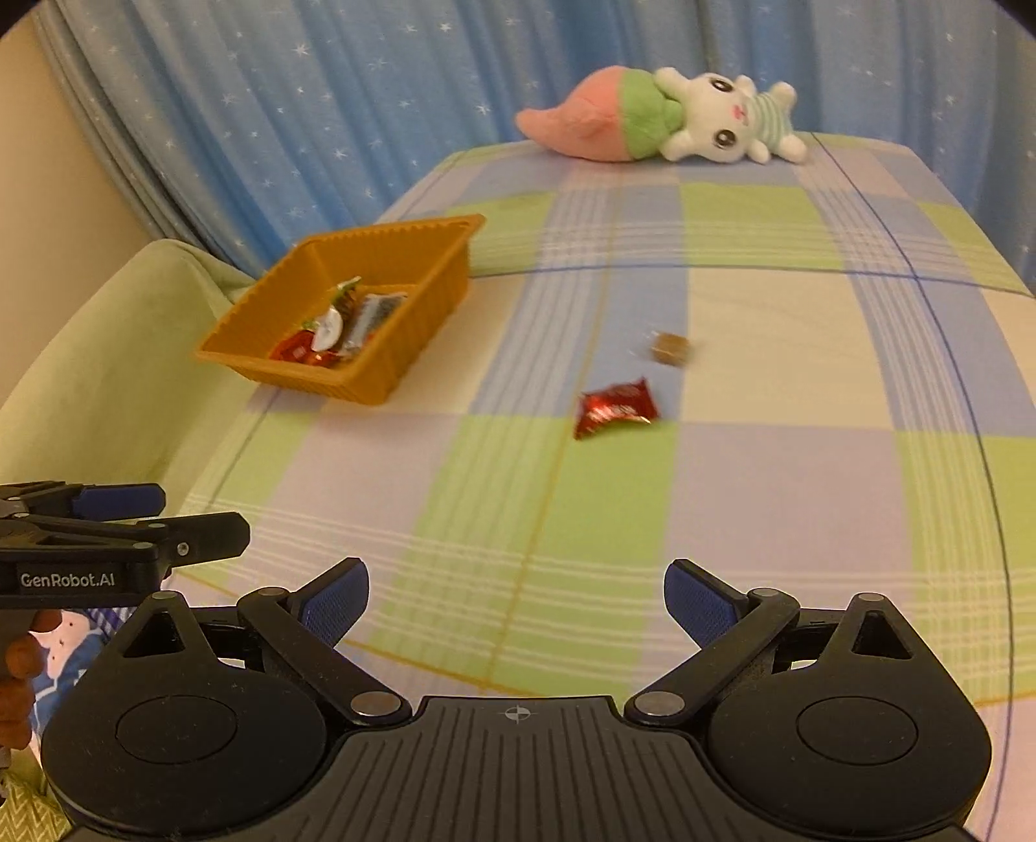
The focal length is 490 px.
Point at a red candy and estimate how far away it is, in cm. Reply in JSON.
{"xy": [623, 401], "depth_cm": 29.5}
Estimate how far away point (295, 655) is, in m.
0.066
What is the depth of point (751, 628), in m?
0.075
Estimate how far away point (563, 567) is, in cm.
25.6
